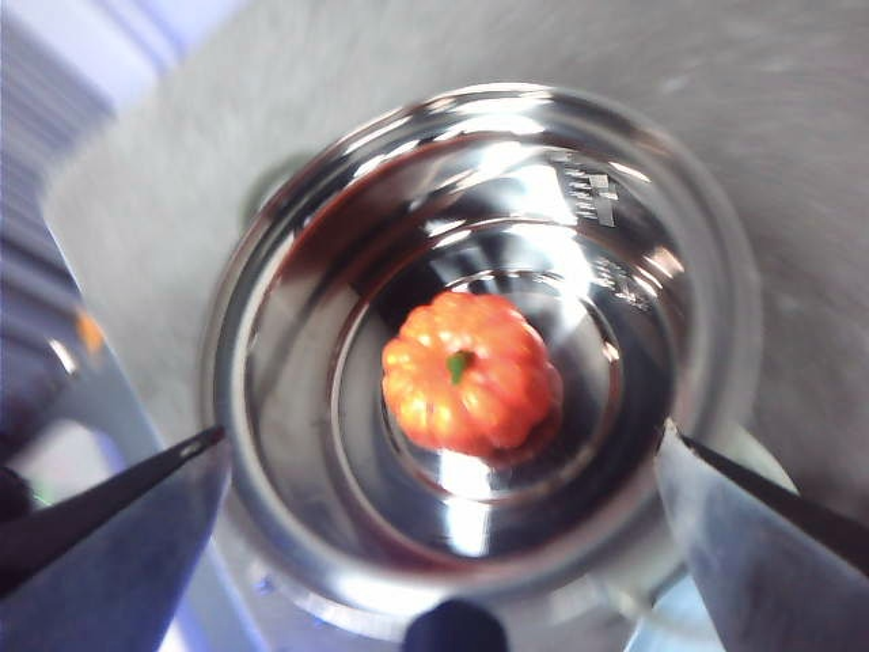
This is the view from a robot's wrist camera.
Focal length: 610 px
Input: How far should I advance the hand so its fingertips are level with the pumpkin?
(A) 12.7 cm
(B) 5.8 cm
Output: A
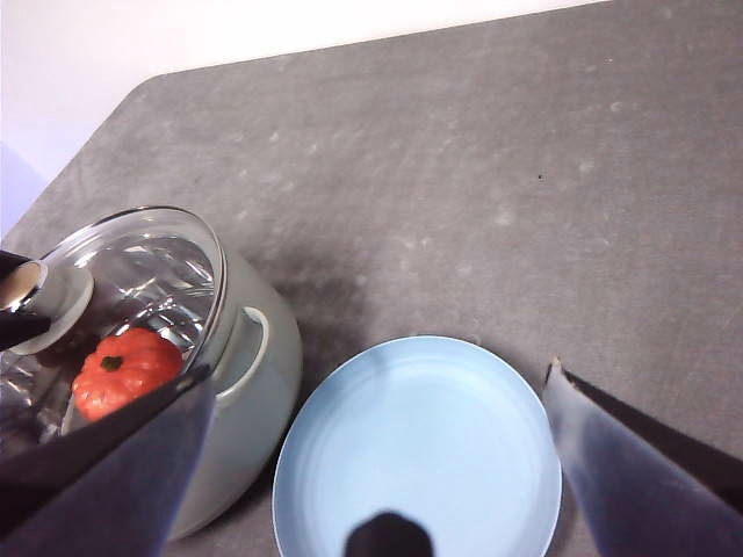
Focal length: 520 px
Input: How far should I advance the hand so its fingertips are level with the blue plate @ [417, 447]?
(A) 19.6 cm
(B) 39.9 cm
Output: A
